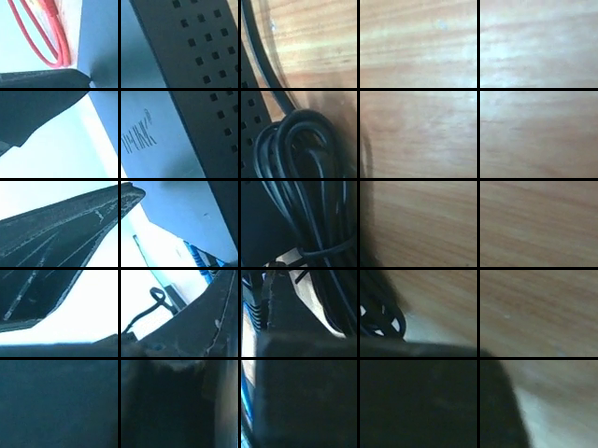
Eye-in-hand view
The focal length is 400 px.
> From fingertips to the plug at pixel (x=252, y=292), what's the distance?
It's 4.2 cm.
